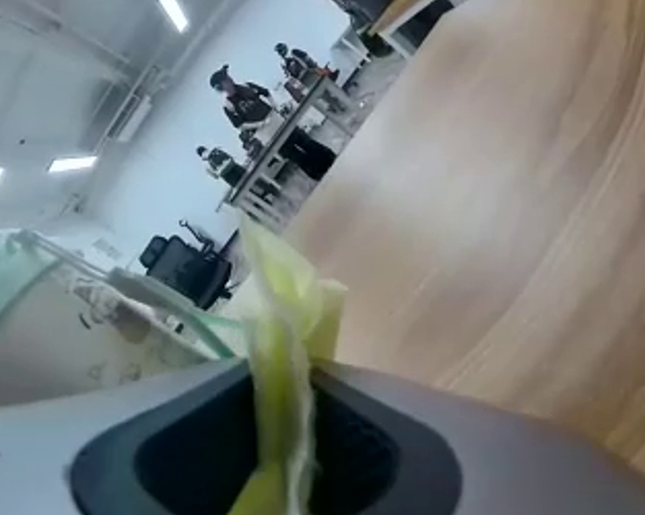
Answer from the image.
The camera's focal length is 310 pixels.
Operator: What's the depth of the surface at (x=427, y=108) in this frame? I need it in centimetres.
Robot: About 31.6 centimetres
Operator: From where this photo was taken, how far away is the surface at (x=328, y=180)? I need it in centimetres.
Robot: About 45.7 centimetres
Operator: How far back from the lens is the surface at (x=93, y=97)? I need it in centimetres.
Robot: About 350.6 centimetres
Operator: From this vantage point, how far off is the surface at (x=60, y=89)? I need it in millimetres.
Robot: About 2775 millimetres
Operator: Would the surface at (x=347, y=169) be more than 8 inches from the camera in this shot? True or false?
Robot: True
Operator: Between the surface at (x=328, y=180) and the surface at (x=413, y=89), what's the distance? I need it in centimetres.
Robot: About 17.6 centimetres
